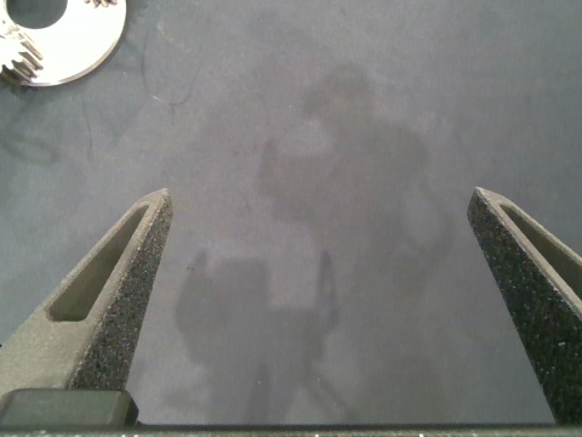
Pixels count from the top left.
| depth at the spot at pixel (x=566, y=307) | 8 cm |
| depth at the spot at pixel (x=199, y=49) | 34 cm |
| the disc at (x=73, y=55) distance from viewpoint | 32 cm |
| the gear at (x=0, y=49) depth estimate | 28 cm |
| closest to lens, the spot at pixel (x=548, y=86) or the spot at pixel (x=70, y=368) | the spot at pixel (x=70, y=368) |
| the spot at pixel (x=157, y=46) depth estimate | 33 cm |
